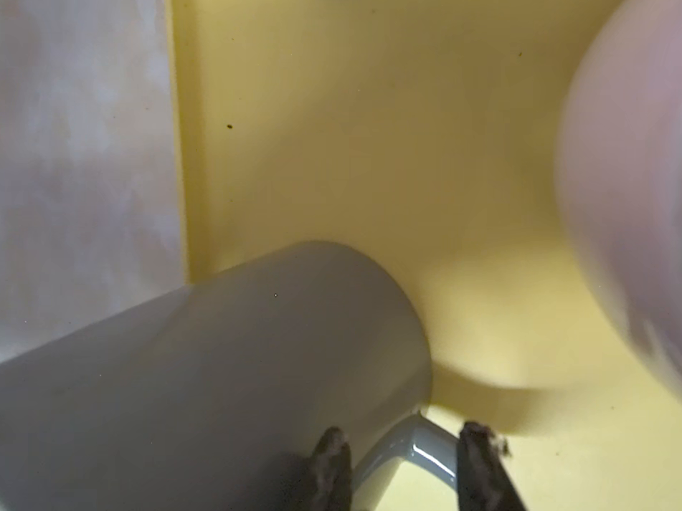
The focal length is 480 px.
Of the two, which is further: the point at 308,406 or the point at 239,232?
the point at 239,232

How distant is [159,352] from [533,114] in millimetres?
110

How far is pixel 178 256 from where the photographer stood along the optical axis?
21.2 centimetres

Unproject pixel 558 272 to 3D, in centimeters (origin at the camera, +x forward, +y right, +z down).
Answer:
(13.8, 6.4, 0.4)

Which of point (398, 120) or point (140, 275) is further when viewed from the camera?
point (140, 275)

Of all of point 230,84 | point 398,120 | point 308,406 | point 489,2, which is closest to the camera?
point 308,406

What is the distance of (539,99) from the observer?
0.129 meters

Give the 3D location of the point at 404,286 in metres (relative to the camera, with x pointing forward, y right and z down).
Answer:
(0.162, 0.022, 0.009)

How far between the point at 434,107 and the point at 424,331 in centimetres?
6.8

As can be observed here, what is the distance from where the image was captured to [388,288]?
0.156 meters

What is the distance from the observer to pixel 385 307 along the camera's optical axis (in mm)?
148

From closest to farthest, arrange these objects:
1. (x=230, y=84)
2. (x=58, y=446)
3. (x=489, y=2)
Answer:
(x=58, y=446) → (x=489, y=2) → (x=230, y=84)

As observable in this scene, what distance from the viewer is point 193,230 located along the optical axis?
0.191 meters

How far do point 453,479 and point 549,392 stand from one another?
39 mm

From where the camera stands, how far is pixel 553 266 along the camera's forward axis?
0.138 m

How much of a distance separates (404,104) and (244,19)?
0.069 m

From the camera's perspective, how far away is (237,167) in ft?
0.605

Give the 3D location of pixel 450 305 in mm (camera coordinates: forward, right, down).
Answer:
(156, 36, 14)

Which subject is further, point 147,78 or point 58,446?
point 147,78

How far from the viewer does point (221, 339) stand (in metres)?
0.106

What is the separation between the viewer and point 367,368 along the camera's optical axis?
12.9 cm
